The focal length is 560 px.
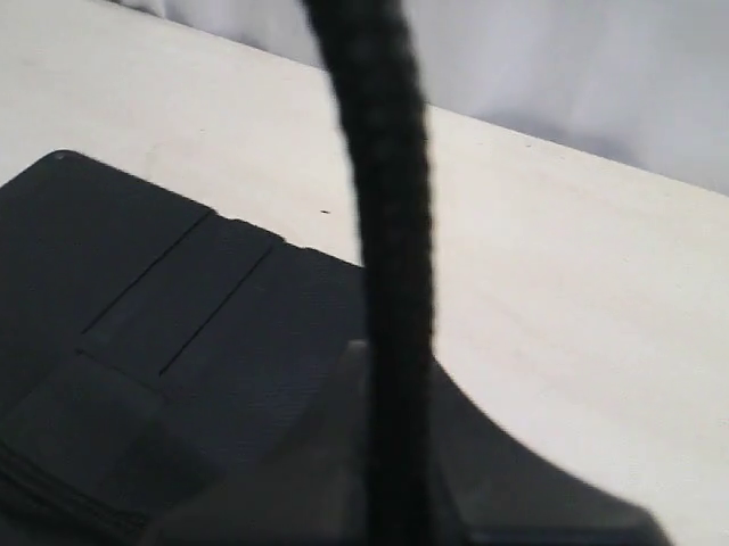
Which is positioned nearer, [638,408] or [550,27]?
[638,408]

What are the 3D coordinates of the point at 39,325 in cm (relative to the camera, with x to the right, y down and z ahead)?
(-12.8, 3.0, 22.3)

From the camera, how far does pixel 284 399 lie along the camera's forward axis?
20.9cm

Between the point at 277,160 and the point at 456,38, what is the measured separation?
6.50 inches

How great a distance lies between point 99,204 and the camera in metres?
0.27

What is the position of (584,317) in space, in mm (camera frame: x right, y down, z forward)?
(122, 37, 310)

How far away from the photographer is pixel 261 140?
0.42 metres

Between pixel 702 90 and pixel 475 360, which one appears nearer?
pixel 475 360

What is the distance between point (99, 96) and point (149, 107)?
4.6cm

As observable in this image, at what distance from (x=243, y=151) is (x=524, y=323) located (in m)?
0.23

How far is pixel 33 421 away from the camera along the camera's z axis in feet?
0.66

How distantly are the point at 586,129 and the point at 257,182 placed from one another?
9.58 inches

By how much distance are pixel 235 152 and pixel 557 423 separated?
0.924ft

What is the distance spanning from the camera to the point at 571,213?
1.220 feet

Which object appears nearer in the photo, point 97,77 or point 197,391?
point 197,391

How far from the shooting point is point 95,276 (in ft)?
0.79

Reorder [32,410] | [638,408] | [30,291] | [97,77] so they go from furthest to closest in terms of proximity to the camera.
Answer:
[97,77] → [638,408] → [30,291] → [32,410]

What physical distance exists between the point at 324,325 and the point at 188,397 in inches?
2.31

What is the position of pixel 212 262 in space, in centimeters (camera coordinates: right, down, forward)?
(-6.7, 0.5, 25.0)

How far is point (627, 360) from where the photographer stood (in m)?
0.29

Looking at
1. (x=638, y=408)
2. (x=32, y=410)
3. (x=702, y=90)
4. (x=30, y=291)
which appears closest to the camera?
(x=32, y=410)

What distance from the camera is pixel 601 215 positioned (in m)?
0.37

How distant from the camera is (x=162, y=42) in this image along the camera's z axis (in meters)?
0.53
